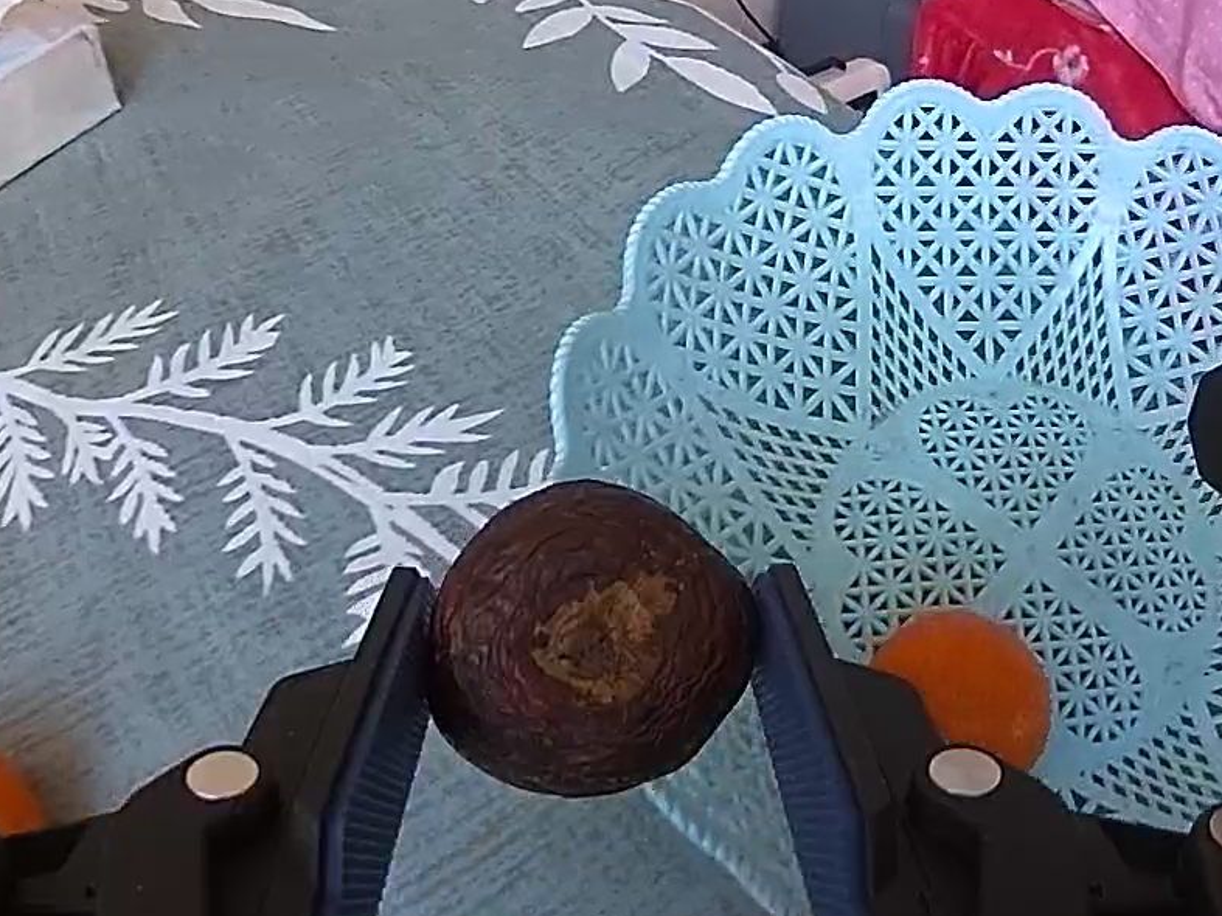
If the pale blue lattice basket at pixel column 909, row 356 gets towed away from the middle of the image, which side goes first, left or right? Right.
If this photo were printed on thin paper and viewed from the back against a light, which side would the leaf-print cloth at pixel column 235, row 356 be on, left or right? Right.
